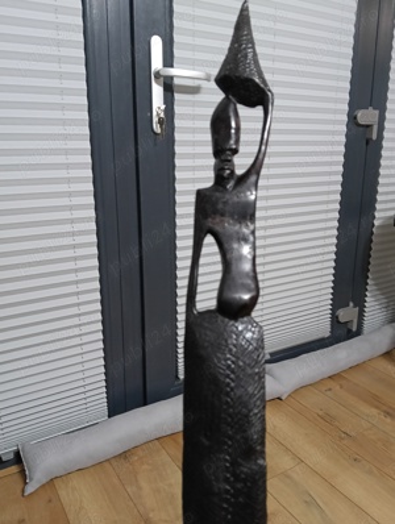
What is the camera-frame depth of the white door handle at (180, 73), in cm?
107.2
